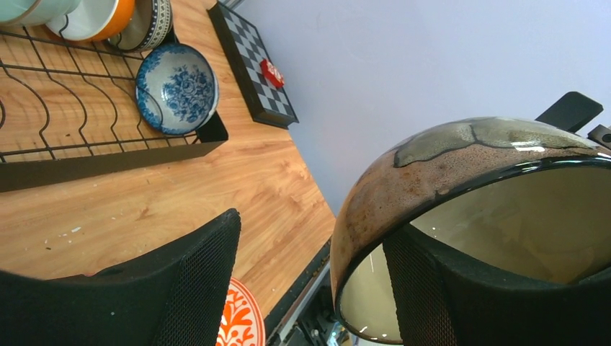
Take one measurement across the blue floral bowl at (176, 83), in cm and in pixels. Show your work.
Real span ≈ 11.9 cm
Edges: (177, 44), (177, 134)
Apparent span = 134 − 44 = 90 px
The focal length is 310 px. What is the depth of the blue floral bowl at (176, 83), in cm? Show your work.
Depth = focal length × real span ÷ apparent span = 310 × 11.9 ÷ 90 = 41.0 cm
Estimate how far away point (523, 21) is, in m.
0.659
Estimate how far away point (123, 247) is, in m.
0.325
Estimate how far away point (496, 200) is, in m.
0.157
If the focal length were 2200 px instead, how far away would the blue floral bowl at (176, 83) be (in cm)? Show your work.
Depth = focal length × real span ÷ apparent span = 2200 × 11.9 ÷ 90 = 290.9 cm
